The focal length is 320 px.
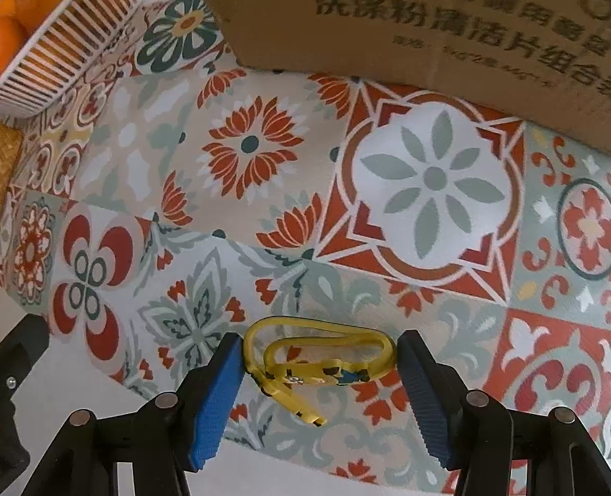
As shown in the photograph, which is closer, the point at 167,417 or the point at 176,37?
the point at 167,417

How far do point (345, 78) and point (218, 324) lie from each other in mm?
141

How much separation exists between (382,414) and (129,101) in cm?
24.6

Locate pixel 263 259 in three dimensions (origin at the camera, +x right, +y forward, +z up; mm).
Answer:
(-19, 145, -5)

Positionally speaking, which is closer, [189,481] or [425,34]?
[425,34]

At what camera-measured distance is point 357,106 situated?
14.5cm

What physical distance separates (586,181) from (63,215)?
0.334 meters

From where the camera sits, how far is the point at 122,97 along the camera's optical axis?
0.184 m

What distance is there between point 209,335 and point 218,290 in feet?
0.074

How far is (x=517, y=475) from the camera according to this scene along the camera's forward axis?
0.339 ft

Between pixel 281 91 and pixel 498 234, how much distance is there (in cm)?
13.1

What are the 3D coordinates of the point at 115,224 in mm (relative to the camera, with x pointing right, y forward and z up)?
(-116, 168, 15)

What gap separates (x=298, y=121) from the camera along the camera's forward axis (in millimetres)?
151

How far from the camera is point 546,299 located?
115mm

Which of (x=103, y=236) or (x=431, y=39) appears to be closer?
(x=431, y=39)

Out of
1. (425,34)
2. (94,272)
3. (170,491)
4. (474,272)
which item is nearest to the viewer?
(170,491)

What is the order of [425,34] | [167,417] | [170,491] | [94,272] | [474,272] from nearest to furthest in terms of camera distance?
[170,491] < [167,417] < [425,34] < [474,272] < [94,272]

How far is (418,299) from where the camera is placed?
0.129m

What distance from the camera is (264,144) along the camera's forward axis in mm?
153

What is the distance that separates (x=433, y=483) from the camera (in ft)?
0.373

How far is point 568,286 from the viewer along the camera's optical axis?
11.3cm

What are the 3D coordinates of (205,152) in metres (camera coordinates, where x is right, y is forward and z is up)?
(-0.054, 0.160, 0.052)
